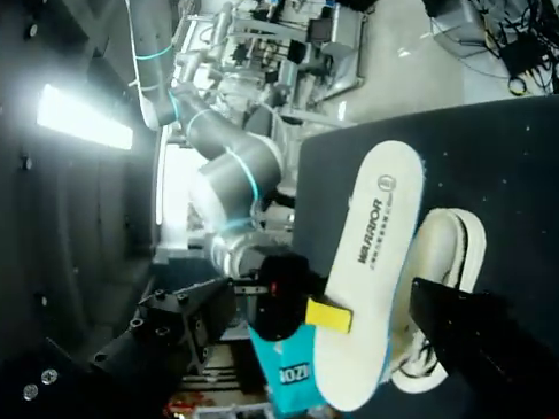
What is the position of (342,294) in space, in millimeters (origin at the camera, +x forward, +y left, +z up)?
(195, -52, -74)

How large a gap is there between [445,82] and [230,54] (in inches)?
127.36

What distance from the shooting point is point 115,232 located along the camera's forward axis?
377.0 cm

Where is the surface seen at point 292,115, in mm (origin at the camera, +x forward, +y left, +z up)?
(1359, -63, 553)

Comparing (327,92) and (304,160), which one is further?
(327,92)

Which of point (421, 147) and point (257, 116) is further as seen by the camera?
point (257, 116)

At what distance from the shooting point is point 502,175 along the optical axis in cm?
17.9

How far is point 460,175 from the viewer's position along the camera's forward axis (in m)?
0.238

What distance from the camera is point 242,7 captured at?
3592 mm

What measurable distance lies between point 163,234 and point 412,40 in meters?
5.458

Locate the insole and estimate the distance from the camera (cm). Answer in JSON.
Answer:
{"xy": [372, 262], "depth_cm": 17.2}

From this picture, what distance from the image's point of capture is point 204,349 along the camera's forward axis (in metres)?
0.072

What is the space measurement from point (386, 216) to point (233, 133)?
1.159ft

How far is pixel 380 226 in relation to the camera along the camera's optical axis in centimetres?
16.8

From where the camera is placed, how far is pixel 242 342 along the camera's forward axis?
11.699ft

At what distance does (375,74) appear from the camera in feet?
4.799

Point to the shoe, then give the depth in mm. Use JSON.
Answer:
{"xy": [447, 249], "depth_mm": 219}

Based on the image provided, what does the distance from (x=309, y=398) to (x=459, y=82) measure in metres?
1.369
